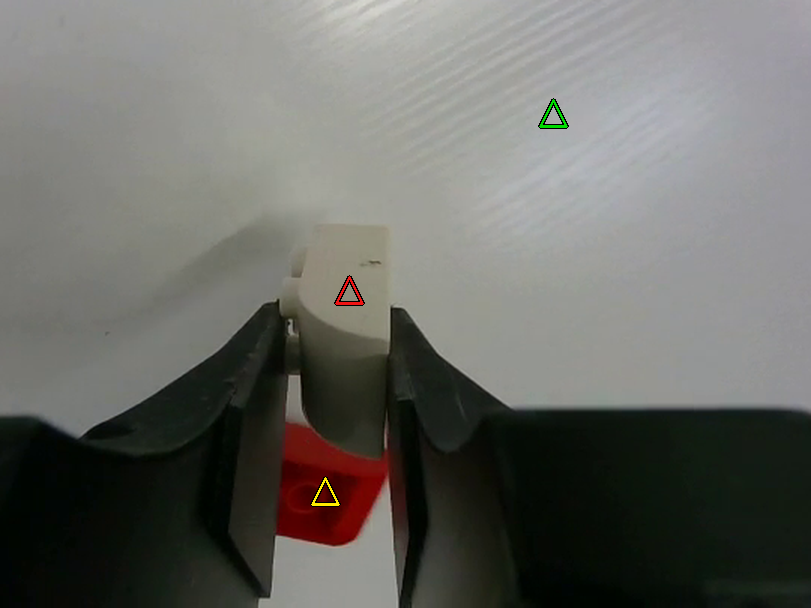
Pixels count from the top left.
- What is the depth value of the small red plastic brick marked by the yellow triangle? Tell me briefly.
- Roughly 18.9 cm.
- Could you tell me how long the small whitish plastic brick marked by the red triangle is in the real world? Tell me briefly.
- It measures roughly 5.1 cm.
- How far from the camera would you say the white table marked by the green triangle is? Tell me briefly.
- It's about 18.7 cm away.
